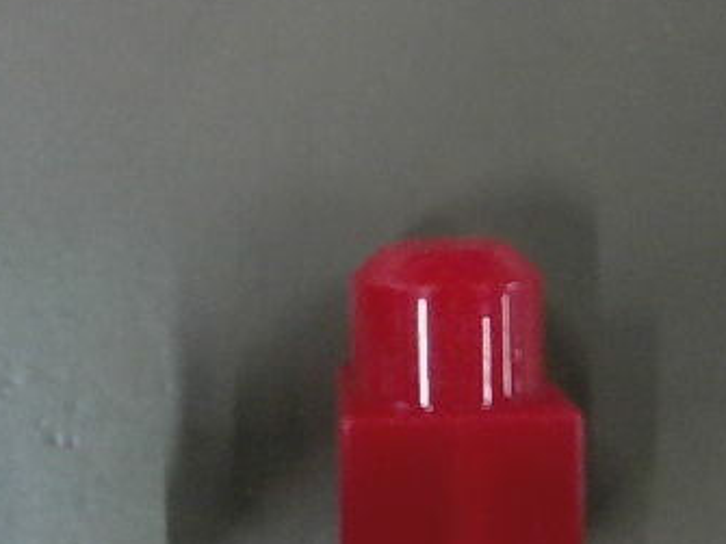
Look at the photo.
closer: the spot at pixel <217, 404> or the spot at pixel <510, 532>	The spot at pixel <510, 532>.
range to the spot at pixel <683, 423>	163 mm.
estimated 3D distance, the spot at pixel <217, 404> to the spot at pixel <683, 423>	74 mm.
